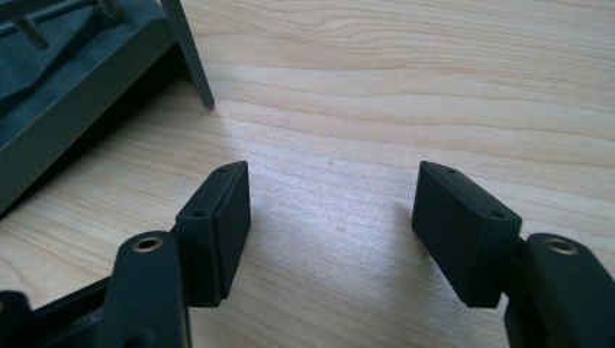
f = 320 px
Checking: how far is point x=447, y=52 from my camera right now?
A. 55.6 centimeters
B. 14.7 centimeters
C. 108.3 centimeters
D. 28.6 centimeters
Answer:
B
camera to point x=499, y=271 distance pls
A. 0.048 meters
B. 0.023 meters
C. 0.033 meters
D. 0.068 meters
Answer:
D
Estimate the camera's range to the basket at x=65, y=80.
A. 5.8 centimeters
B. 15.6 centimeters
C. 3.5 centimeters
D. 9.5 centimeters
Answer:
D
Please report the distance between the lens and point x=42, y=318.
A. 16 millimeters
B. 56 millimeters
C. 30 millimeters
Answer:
B
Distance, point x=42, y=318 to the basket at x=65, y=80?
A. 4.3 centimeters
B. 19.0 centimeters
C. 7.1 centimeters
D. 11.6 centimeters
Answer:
C
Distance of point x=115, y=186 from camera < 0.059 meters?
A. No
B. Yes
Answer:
A
